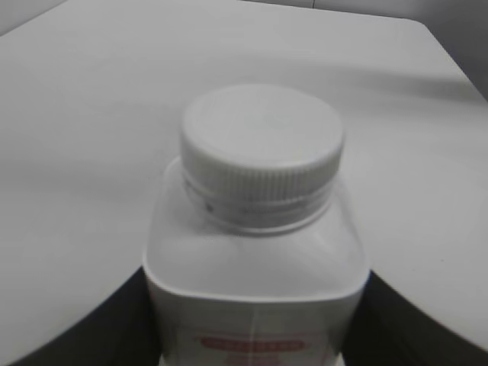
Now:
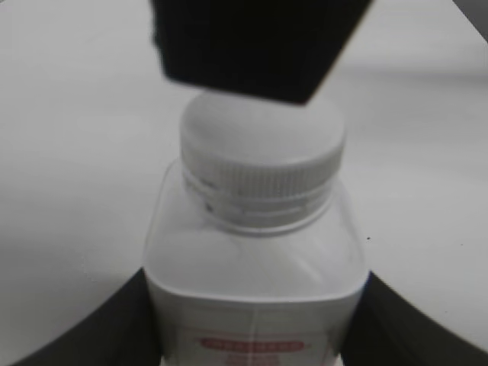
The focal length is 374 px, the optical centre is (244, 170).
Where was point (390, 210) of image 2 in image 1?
[377, 227]
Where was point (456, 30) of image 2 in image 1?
[436, 63]
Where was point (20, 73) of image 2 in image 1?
[28, 97]
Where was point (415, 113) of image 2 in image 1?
[399, 139]
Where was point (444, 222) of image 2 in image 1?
[426, 238]
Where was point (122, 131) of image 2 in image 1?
[125, 152]
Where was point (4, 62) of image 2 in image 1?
[12, 86]
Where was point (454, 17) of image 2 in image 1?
[434, 51]
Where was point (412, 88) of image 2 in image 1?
[396, 115]
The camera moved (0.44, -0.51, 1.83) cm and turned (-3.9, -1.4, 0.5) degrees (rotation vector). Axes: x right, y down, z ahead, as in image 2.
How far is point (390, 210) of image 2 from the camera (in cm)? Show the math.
Match in image 1: (377, 227)
Lens distortion: small
Corrected for the turn = (377, 227) rotated by (3.9, 1.4, -0.5) degrees = (387, 200)
Shift in y = 200 - 210 = -10 px
Pixels from centre = 200 - 170 = 30 px
Depth = (focal length * move down - pixels from centre * move ahead) / shift = (374 * (-0.51) - 30 * 1.83) / (-10) = (-190.74 - 54.9) / (-10) = -245.64 / (-10) = 24.6 cm
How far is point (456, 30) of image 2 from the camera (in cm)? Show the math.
Match in image 1: (436, 63)
Lens distortion: small
Corrected for the turn = (436, 63) rotated by (3.9, 1.4, -0.5) degrees = (451, 31)
Shift in x = 451 - 456 = -5 px, too small to triangulate
Depth ≈ 48.2 cm
